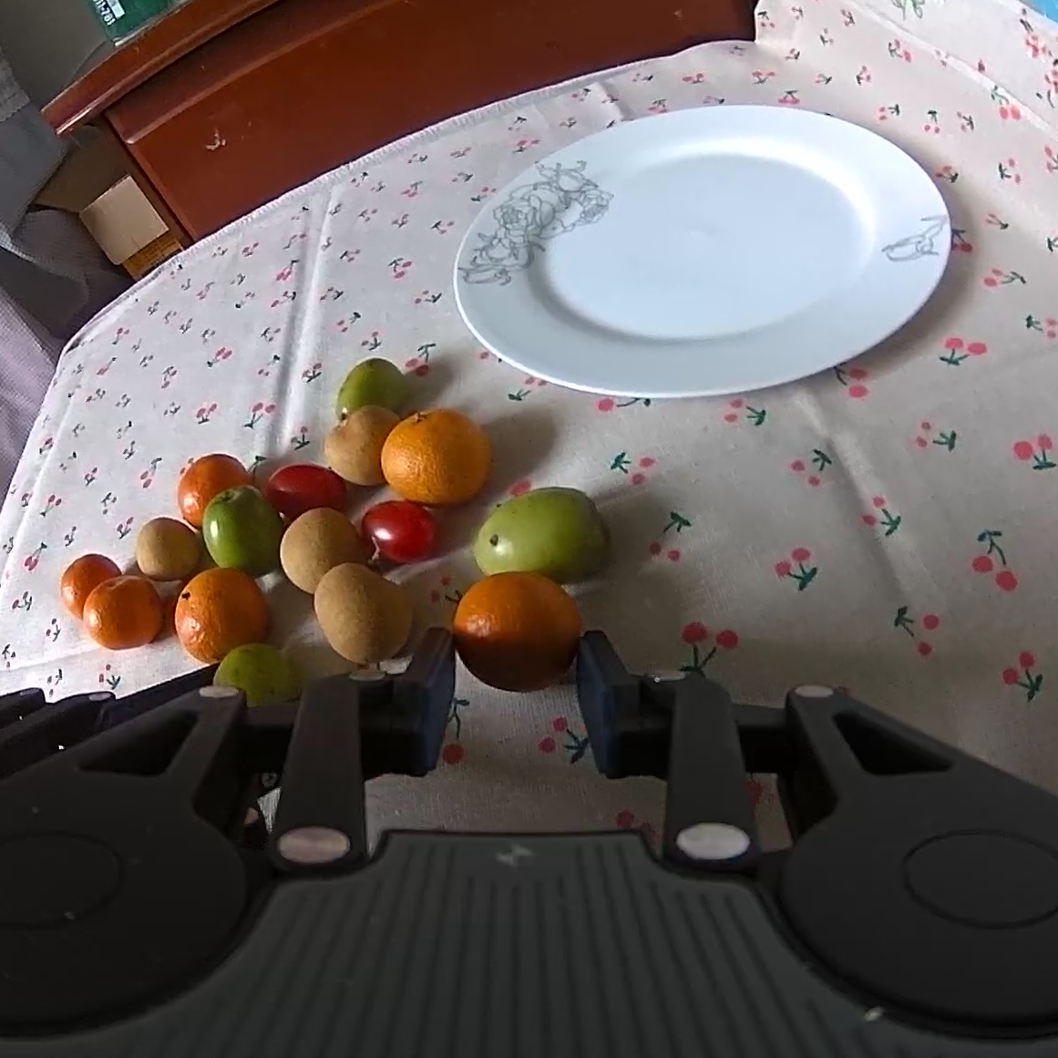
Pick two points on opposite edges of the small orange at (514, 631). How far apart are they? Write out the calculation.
Physical span ≈ 2.6 cm
Edges: (498, 688), (532, 573)
Span in pixels = √((532 − 498)² + (688 − 573)²) = 120 px
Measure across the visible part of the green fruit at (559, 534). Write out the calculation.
Physical span ≈ 3.4 cm
Edges: (483, 524), (609, 541)
Span in pixels = √((609 − 483)² + (541 − 524)²) = 127 px
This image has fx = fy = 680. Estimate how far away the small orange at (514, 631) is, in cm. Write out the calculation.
Distance from the camera = focal length × physical span ÷ span in pixels = 680 × 2.6 ÷ 120 = 14.7 cm
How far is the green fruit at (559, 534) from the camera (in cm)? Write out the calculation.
Distance from the camera = focal length × physical span ÷ span in pixels = 680 × 3.4 ÷ 127 = 18.2 cm
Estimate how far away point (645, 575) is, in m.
0.181
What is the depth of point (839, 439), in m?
0.183
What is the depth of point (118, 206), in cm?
51.3
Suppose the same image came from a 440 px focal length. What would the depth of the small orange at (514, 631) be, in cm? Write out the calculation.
Distance from the camera = focal length × physical span ÷ span in pixels = 440 × 2.6 ÷ 120 = 9.5 cm
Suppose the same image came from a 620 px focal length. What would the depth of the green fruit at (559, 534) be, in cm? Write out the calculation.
Distance from the camera = focal length × physical span ÷ span in pixels = 620 × 3.4 ÷ 127 = 16.6 cm
